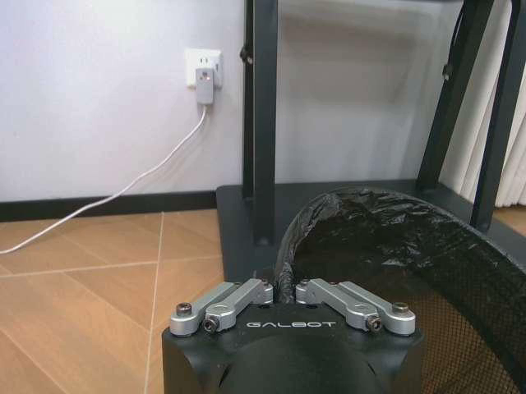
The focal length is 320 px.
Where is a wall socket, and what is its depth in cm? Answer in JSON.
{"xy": [196, 57], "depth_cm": 77.1}
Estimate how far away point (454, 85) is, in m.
0.801
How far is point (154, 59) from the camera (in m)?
0.760
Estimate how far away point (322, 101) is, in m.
0.898
